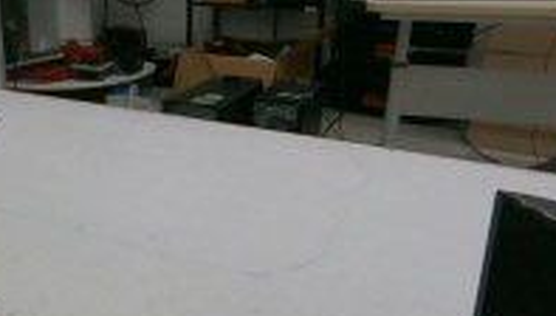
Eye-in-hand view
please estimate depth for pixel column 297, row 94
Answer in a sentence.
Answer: That's 189.3 cm.
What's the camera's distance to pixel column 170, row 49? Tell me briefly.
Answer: 335.7 cm from the camera.
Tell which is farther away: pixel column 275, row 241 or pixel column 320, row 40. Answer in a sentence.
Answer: My answer is pixel column 320, row 40.
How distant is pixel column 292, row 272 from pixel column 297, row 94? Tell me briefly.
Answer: Close to 164.2 cm.
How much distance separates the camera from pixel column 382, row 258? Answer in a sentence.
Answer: Pixel column 382, row 258 sits about 28.9 cm away.
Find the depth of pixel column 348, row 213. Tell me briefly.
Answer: Roughly 33.4 cm.
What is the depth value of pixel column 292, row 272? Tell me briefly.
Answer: 26.9 cm, roughly.
